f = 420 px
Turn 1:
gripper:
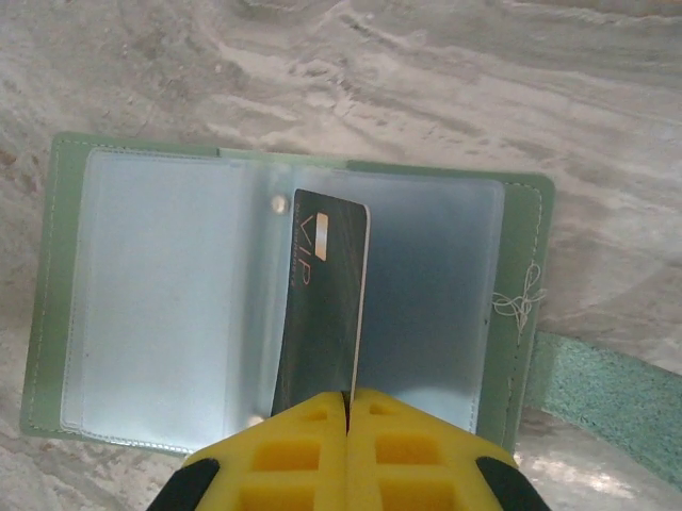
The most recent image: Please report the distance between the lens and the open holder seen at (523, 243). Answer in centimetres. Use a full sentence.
The range from the camera to the open holder seen at (523, 243) is 11.4cm.

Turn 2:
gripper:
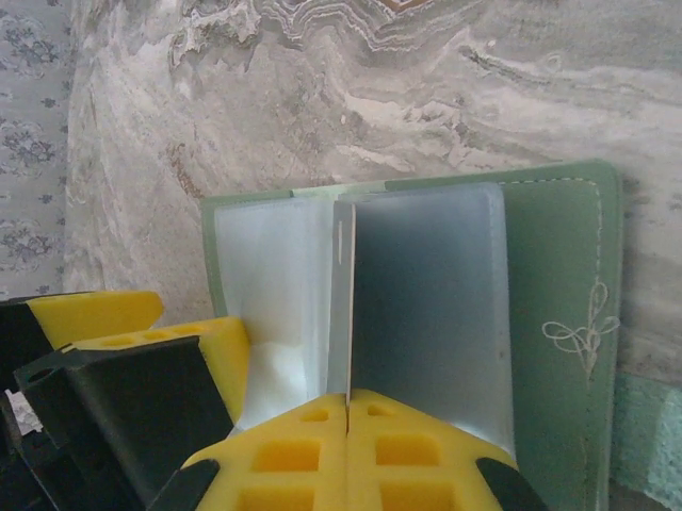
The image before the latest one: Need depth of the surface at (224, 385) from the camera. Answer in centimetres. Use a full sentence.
Looking through the camera, the surface at (224, 385) is about 14.4cm away.

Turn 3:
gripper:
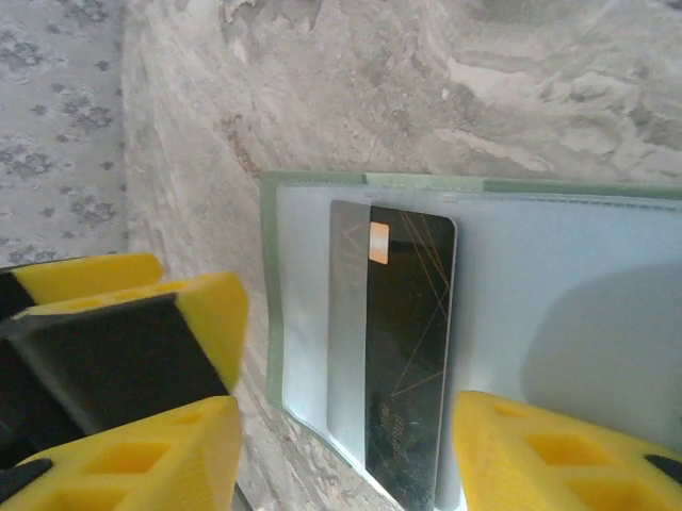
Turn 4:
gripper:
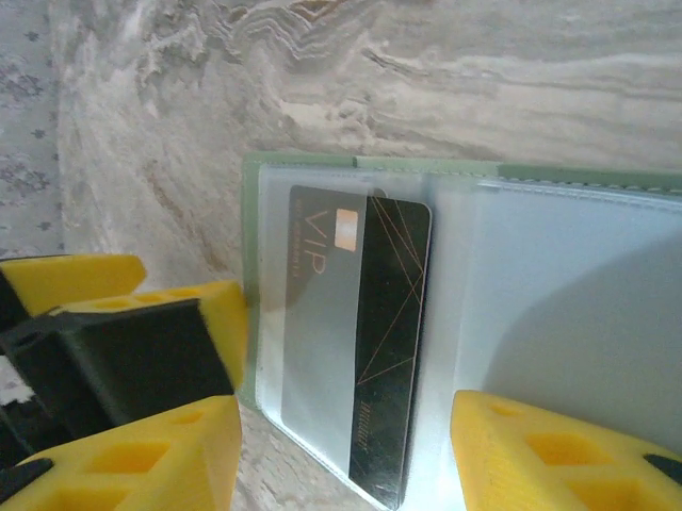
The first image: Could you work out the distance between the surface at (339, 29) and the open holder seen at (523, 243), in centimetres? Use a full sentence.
The direct distance between the surface at (339, 29) and the open holder seen at (523, 243) works out to 8.5cm.

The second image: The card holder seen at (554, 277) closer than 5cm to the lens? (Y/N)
N

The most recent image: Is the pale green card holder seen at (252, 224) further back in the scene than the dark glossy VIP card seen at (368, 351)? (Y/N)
Y

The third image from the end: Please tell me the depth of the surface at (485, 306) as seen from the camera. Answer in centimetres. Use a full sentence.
The depth of the surface at (485, 306) is 9.3cm.

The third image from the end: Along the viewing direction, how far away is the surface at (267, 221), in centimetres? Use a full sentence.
The range from the camera to the surface at (267, 221) is 14.8cm.

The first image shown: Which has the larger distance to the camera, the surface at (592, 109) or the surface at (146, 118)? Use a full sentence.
Of the surface at (592, 109) and the surface at (146, 118), the one farther from the camera is the surface at (146, 118).

